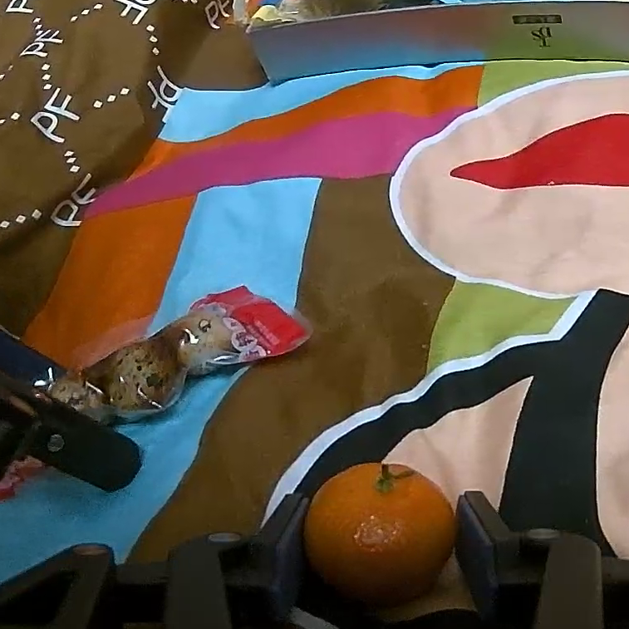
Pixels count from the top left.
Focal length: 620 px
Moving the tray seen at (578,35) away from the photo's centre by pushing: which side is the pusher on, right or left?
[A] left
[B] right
[A] left
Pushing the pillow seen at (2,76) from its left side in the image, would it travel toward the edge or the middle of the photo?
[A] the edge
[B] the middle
[B] the middle
